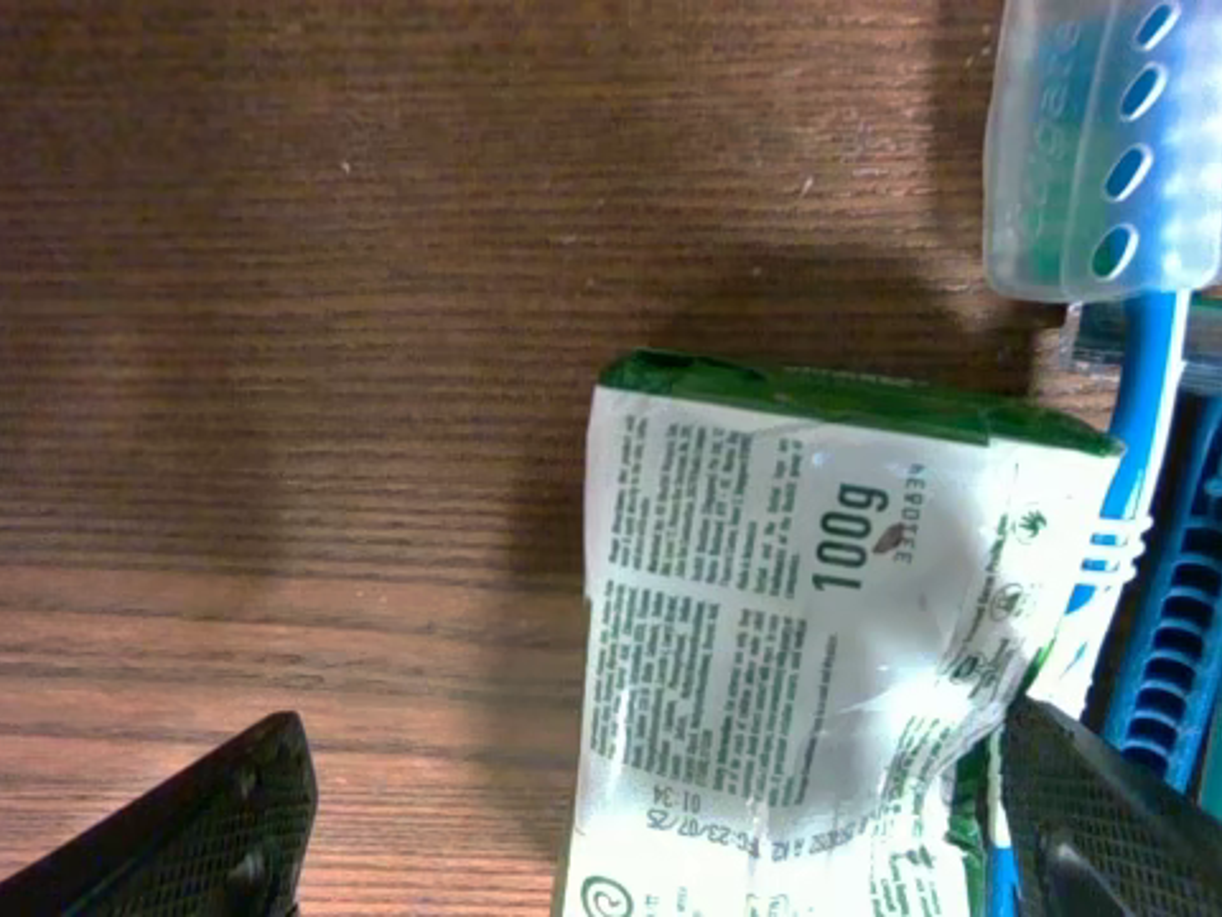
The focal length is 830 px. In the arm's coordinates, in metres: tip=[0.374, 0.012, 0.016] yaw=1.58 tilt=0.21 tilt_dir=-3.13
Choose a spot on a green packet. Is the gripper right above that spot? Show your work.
Green packet: at (843, 518)
Spot straight below the gripper: (622, 758)
Gap right in the image ≈ 0.021 m
Gap up in the image ≈ 0.032 m
Image right, in the arm's axes = (cos(yaw), sin(yaw)) = (cos(1.58), sin(1.58)) = (-0.009, 1.000)
Image up, in the arm's axes = (-sin(yaw), cos(yaw)) = (-1.000, -0.009)
Move = gap right × image right + gap up × image up = 0.021 × (-0.009, 1.000) + 0.032 × (-1.000, -0.009) = (-0.032, 0.021) m
Target = tip + move = (0.374, 0.012) + (-0.032, 0.021) = (0.342, 0.033) m
Length of the move = √((-0.032)² + 0.021²) = 0.038 m
Lined up (within 0.02 m)? 0.038 ≥ 0.02, so no
